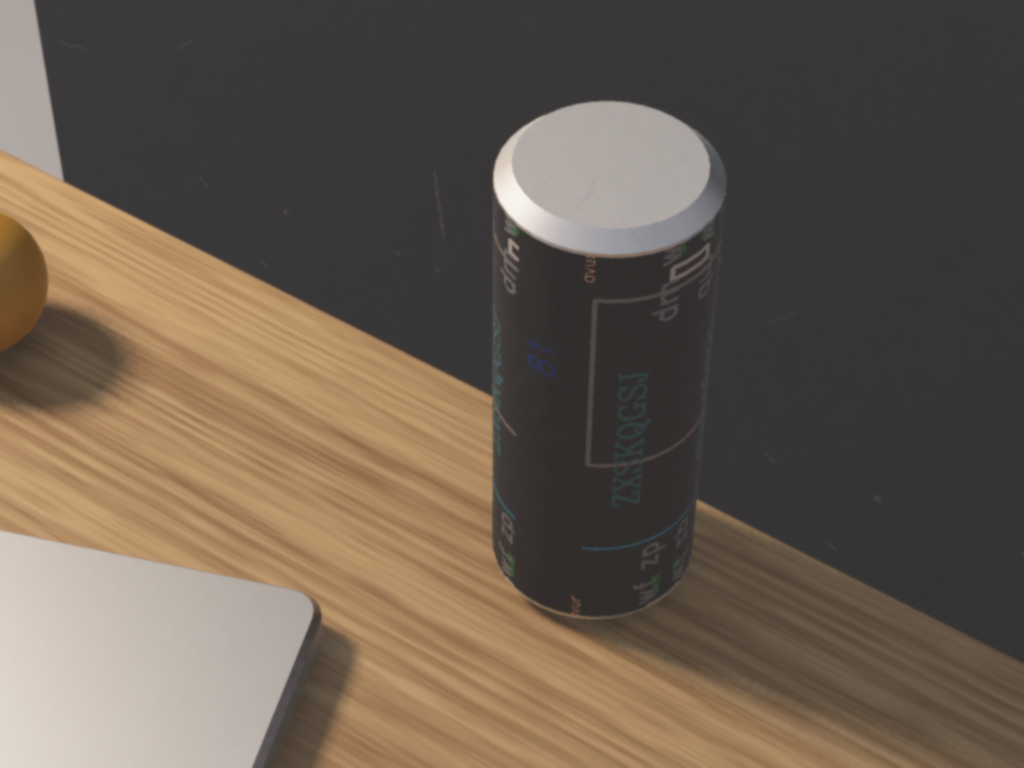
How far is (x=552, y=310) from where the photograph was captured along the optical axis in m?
0.535

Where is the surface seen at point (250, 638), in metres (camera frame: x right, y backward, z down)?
(-0.066, -0.592, 0.064)

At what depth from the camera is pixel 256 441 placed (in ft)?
2.154

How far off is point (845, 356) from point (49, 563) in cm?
53.9

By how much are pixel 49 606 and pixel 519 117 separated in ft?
1.807

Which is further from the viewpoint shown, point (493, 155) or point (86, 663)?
point (493, 155)

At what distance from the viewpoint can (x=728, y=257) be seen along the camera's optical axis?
3.534 feet

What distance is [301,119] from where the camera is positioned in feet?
3.946

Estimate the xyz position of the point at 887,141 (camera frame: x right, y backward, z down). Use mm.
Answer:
(156, -979, -101)

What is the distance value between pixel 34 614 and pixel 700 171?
0.205 metres

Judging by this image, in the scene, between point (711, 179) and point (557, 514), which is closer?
point (711, 179)

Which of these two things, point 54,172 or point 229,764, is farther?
point 54,172

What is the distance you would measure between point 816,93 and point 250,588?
46.4cm

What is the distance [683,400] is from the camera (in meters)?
0.562

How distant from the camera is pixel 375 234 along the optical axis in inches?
48.18

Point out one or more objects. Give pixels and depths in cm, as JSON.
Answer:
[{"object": "can", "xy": [601, 353], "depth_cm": 54.0}]

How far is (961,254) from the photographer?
99.2cm

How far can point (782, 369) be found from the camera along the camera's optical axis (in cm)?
110.1
